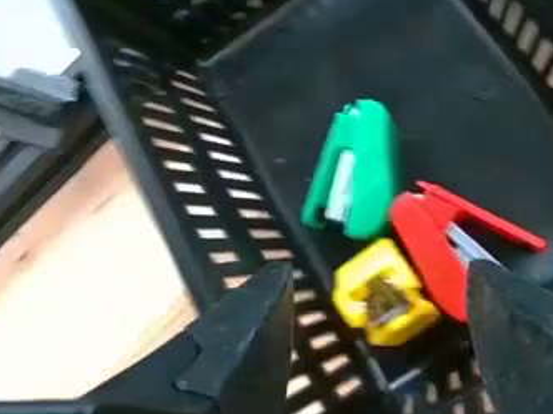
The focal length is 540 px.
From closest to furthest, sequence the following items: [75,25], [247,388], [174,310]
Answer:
[247,388]
[75,25]
[174,310]

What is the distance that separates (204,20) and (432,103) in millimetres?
80

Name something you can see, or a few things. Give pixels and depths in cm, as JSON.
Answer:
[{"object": "black basket", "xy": [493, 72], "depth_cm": 15.5}]

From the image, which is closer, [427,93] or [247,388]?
[247,388]

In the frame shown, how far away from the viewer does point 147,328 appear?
180 mm

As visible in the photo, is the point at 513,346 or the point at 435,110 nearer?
the point at 513,346

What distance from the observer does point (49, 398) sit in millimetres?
191

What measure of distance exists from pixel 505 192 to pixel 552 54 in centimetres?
4.0

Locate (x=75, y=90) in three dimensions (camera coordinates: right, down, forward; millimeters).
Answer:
(-64, -38, 179)

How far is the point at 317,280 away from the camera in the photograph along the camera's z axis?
0.538 feet

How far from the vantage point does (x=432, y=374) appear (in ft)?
0.486

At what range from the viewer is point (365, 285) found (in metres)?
0.142

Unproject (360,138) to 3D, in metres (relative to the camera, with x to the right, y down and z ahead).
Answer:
(0.024, -0.019, 0.152)

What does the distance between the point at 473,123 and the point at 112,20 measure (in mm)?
109

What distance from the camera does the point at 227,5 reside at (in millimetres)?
180

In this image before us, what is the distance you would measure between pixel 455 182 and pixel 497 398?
0.079 meters

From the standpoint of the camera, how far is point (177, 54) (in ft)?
0.592

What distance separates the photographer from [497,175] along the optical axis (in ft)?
0.495
